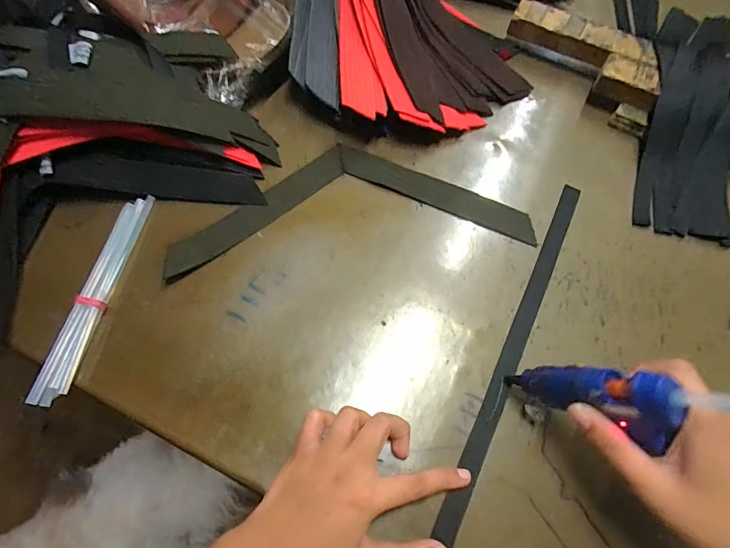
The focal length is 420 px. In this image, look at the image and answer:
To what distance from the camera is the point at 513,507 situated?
30.1cm

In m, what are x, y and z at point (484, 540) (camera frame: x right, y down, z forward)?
(0.083, 0.186, 0.293)

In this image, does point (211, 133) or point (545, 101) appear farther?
point (545, 101)

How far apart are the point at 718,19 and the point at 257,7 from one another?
580 millimetres

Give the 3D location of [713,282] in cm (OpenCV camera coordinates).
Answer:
(31.9, 0.8, 38.4)

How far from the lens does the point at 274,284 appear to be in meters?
0.369

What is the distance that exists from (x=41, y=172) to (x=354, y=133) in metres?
0.284

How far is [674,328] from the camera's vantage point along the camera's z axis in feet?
1.194

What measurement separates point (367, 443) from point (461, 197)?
0.249 metres

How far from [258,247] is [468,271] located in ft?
0.632

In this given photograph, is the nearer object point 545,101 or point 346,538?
point 346,538

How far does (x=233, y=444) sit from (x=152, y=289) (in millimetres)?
156

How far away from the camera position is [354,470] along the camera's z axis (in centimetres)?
27.8

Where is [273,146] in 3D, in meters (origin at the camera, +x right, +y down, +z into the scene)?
(-0.093, -0.130, 0.427)

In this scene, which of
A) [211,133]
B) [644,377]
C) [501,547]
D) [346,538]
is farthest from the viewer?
[211,133]

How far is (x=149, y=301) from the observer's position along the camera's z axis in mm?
362

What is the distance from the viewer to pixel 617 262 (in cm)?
38.7

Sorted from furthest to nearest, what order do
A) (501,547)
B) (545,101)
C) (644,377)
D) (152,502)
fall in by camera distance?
1. (152,502)
2. (545,101)
3. (501,547)
4. (644,377)

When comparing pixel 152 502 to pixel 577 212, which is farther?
pixel 152 502

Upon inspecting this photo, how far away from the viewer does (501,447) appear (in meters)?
0.321

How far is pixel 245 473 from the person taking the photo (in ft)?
0.985

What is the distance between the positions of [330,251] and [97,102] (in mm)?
233

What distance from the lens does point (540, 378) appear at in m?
0.293
